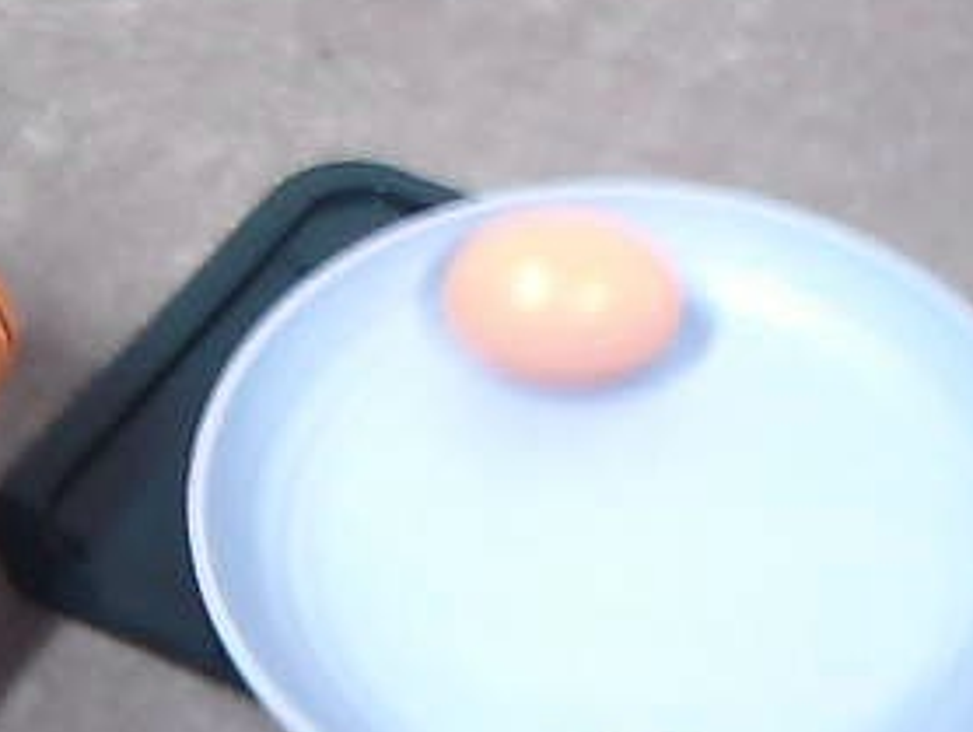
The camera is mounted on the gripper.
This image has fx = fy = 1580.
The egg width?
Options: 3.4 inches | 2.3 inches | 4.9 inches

2.3 inches

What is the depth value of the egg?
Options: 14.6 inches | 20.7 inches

14.6 inches

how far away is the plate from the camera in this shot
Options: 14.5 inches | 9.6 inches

14.5 inches

